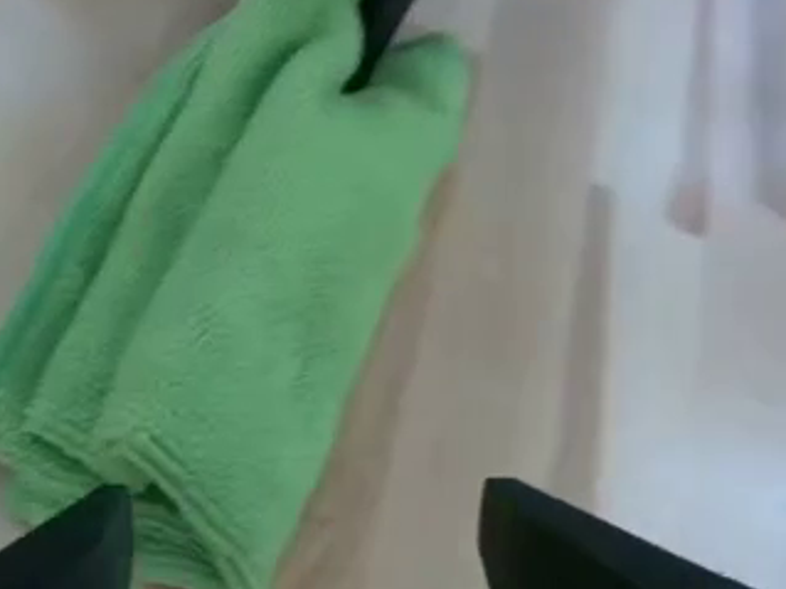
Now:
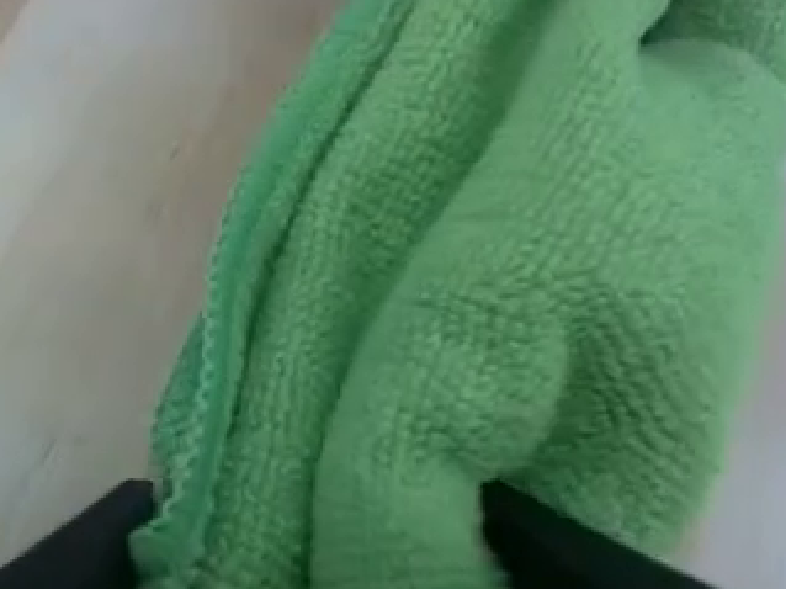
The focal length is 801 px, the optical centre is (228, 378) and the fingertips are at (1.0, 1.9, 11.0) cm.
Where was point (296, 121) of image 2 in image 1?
[124, 141]
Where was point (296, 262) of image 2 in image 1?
[126, 224]
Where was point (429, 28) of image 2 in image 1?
[210, 82]
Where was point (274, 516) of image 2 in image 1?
[89, 367]
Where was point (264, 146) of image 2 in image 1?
[106, 156]
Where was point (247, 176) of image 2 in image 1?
[93, 173]
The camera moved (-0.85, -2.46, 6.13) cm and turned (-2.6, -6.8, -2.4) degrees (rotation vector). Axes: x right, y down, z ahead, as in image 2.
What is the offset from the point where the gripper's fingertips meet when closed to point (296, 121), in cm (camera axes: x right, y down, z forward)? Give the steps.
In image 1: (124, 141)
Lens distortion: small
Without the rotation = (124, 141) rotated by (2.6, 6.8, 2.4) degrees = (230, 101)
Shift in x = 230 - 296 = -66 px
Pixels from centre = 230 - 228 = 2 px
Depth = (focal length · move right - pixels from centre · move ahead) / shift = (801 · (-0.85) - 2 · 6.13) / (-66) = (-680.85 - 12.26) / (-66) = -693.11 / (-66) = 10.5 cm
Right of the camera = (x - centre x) · depth / focal length = (296 - 228) · 10.5 / 801 = 0.9 cm
Down from the camera = (y - centre y) · depth / focal length = (121 - 378) · 10.5 / 801 = -3.4 cm
Offset = (right, down, depth) - fingertips = (0.9, -3.4, 10.5) - (1.0, 1.9, 11.0) = (-0.1, -5.3, -0.5) cm
Would the fingertips close on that exact spot? no
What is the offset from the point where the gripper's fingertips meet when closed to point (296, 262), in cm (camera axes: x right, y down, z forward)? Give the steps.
In image 1: (126, 224)
Lens distortion: small
Without the rotation = (126, 224) rotated by (2.6, 6.8, 2.4) degrees = (228, 185)
Shift in y = 185 - 262 = -77 px
Pixels from centre = 185 - 378 = -193 px
Depth = (focal length · move down - pixels from centre · move ahead) / shift = (801 · (-2.46) - (-193) · 6.13) / (-77) = (-1970.46 - (-1183.09)) / (-77) = -787.37 / (-77) = 10.2 cm
Right of the camera = (x - centre x) · depth / focal length = (296 - 228) · 10.2 / 801 = 0.9 cm
Down from the camera = (y - centre y) · depth / focal length = (262 - 378) · 10.2 / 801 = -1.5 cm
Offset = (right, down, depth) - fingertips = (0.9, -1.5, 10.2) - (1.0, 1.9, 11.0) = (-0.1, -3.4, -0.8) cm
Would the fingertips close on that exact spot? no
